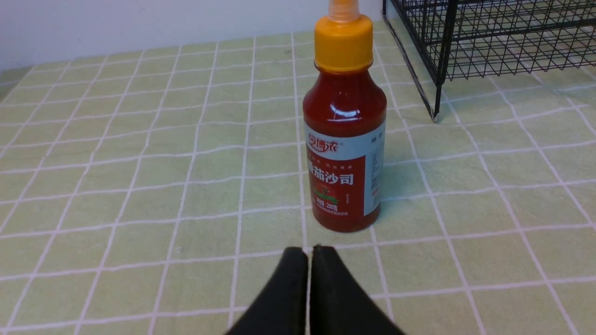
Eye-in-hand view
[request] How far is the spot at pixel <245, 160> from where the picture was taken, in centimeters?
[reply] 36.4 centimeters
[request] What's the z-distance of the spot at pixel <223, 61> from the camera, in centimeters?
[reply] 50.8 centimeters
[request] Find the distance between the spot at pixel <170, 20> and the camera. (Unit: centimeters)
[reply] 52.9 centimeters
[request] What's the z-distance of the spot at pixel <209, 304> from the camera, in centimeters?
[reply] 26.4 centimeters
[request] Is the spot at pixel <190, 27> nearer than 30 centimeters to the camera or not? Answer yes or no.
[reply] no
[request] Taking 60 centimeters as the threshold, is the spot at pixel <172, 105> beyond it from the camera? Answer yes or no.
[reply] no
